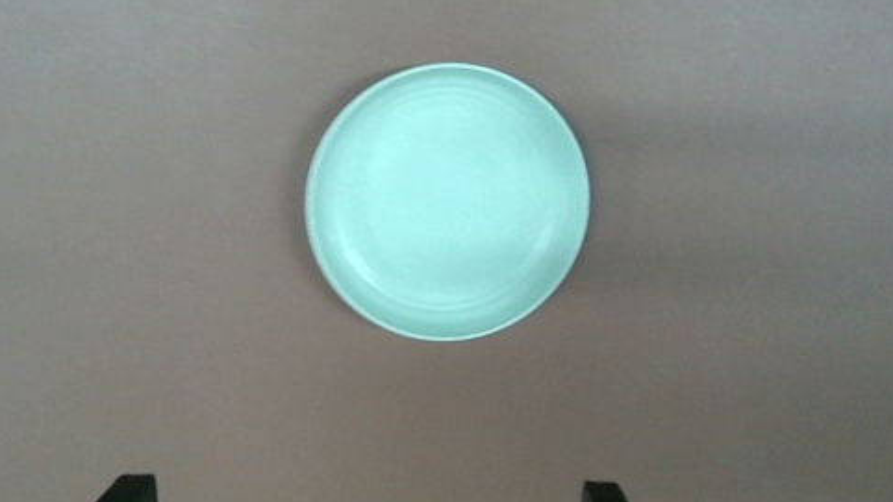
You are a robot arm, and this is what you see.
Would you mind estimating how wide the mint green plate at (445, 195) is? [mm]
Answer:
around 204mm
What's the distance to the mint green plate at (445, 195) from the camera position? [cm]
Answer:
around 53.1cm
